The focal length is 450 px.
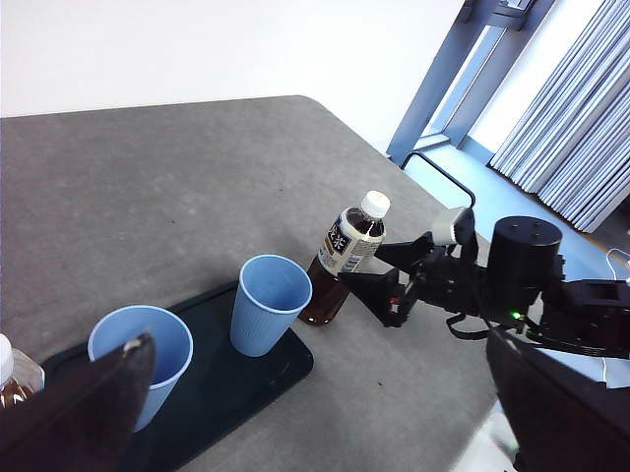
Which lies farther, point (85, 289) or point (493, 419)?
point (493, 419)

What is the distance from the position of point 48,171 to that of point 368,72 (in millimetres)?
1009

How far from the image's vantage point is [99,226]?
61.4cm

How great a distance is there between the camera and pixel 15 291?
50.1 cm

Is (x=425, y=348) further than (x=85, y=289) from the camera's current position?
Yes

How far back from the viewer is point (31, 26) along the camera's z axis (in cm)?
62.9

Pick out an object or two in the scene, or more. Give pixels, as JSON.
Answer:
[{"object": "window", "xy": [550, 107]}]

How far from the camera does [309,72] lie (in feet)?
3.869

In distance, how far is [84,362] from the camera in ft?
1.539

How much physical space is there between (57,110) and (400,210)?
2.177ft

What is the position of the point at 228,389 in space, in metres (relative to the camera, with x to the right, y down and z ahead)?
(-0.106, 0.175, 0.510)

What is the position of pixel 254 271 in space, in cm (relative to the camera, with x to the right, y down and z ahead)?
(-8.0, 4.2, 52.6)

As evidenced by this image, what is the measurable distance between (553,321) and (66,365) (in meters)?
0.487

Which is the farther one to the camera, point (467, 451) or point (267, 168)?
point (267, 168)

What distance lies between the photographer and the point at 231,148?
34.80 inches

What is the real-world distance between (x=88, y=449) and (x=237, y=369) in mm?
458

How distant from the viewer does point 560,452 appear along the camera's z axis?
0.089 meters

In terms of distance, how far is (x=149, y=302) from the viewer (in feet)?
1.830
